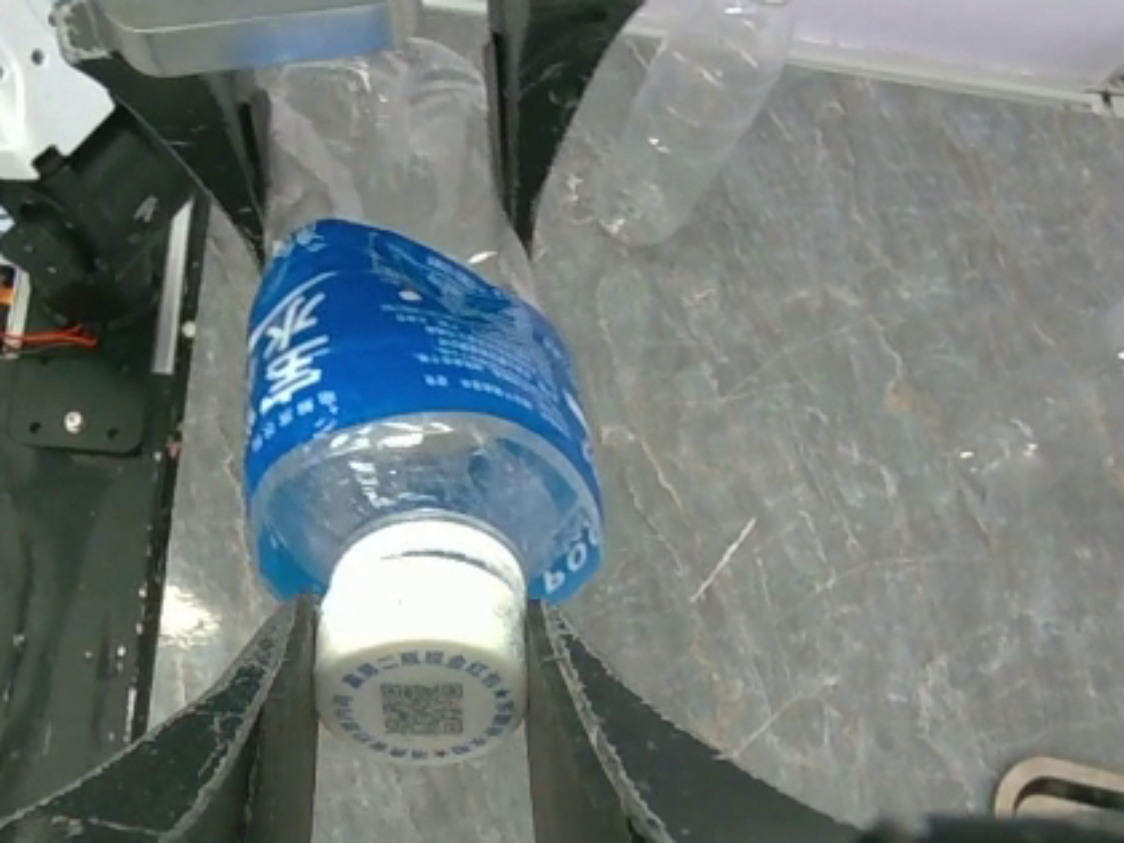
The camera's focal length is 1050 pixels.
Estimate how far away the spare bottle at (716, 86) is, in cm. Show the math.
Actual size ≈ 6.3 cm
Endpoints: (658, 53), (758, 110)
Apparent size = √((758 - 658)² + (110 - 53)²) = 115 px
Depth = focal length · actual size / apparent size = 1050 · 6.3 / 115 = 57.5 cm
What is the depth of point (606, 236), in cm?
66.8
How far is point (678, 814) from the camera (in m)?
0.078
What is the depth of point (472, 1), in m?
0.720
